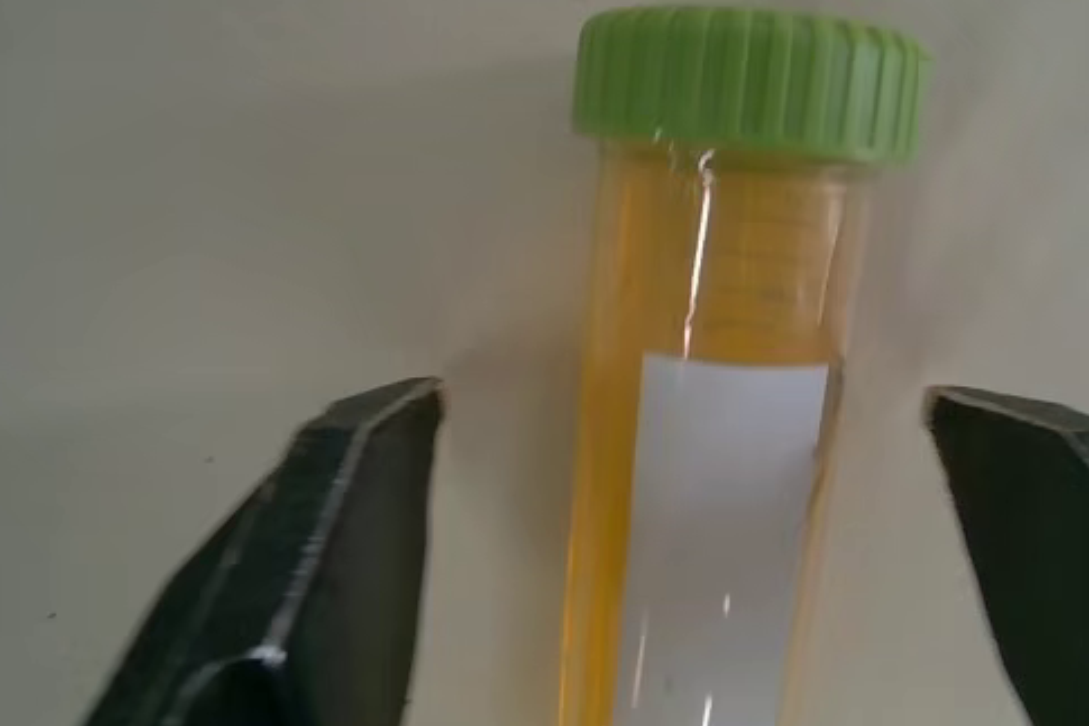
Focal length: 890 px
Q1. What gripper opening do I need for the green cap at (798,86)? Use inches. Tell me briefly.
A1. Roughly 0.5 inches.

Q2. Determine the length of the green cap at (798,86). Use inches. Tell me briefly.
A2. Probably 1.3 inches.

